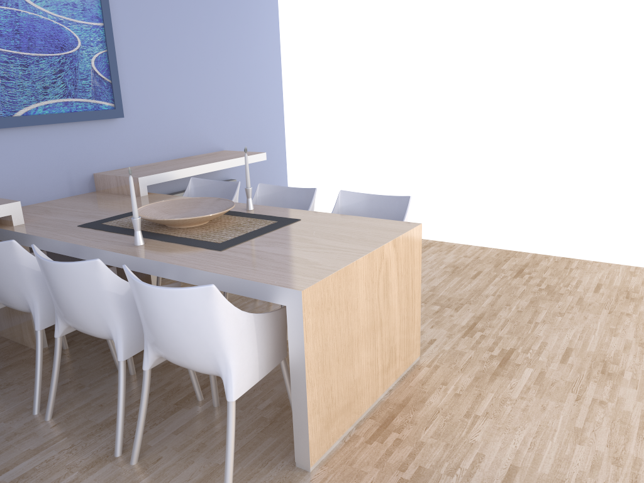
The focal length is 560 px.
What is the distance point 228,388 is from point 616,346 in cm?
213

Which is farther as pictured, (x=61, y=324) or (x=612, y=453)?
(x=61, y=324)

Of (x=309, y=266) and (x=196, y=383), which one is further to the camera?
(x=196, y=383)

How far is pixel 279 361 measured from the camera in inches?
82.5

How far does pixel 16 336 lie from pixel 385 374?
2155mm

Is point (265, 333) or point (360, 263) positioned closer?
point (265, 333)

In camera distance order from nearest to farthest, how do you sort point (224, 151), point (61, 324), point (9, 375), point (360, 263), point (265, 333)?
point (265, 333) → point (360, 263) → point (61, 324) → point (9, 375) → point (224, 151)

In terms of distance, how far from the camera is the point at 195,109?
14.7 feet

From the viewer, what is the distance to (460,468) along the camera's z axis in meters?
2.05

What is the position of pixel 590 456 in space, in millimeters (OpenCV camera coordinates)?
(1008, 807, 2095)

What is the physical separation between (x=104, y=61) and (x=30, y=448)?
2.48 metres

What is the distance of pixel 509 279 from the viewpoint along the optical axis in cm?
392

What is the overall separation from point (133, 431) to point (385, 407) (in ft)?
3.54

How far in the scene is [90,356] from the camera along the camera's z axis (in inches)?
119

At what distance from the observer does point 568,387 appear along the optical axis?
2.55m

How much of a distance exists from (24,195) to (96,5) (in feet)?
4.27

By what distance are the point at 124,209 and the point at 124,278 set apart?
85 centimetres

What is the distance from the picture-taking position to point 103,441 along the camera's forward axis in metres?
2.29

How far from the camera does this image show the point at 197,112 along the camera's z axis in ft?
14.8

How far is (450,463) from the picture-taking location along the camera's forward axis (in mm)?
2085

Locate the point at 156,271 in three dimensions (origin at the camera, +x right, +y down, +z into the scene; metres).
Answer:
(-0.67, 0.12, 2.26)

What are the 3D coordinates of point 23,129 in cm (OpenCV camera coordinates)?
(-179, -67, 335)

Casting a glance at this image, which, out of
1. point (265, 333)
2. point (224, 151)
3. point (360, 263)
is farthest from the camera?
point (224, 151)
